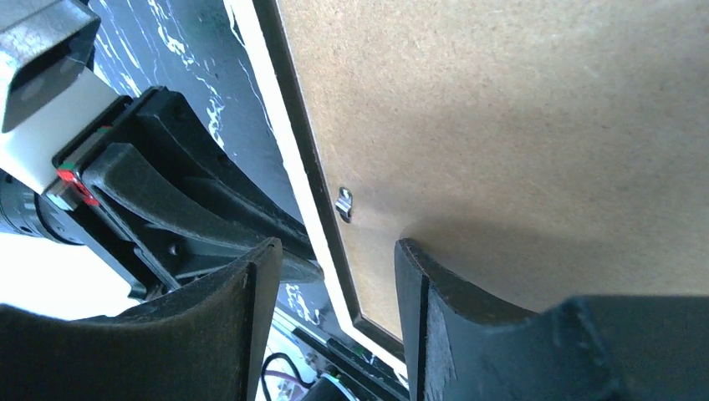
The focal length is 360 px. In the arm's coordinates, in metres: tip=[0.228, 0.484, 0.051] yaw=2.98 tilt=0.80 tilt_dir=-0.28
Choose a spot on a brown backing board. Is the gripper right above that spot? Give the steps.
Brown backing board: pixel (508, 114)
Going straight down, the gripper lands at: (377, 215)
Error right in the picture ≈ 0.040 m
Error up in the picture ≈ 0.067 m
Picture right, in the arm's axes = (cos(yaw), sin(yaw)) = (cos(2.98), sin(2.98)) = (-0.987, 0.161)
Picture up, in the arm's axes = (-sin(yaw), cos(yaw)) = (-0.161, -0.987)
Move = error right × picture right + error up × picture up = 0.040 × (-0.987, 0.161) + 0.067 × (-0.161, -0.987) = (-0.050, -0.060) m
New position = tip + move = (0.228, 0.484) + (-0.050, -0.060) = (0.178, 0.424) m
Distance to move = √((-0.050)² + (-0.060)²) = 0.078 m
Lined up (within 0.02 m)? 0.078 ≥ 0.02, so no
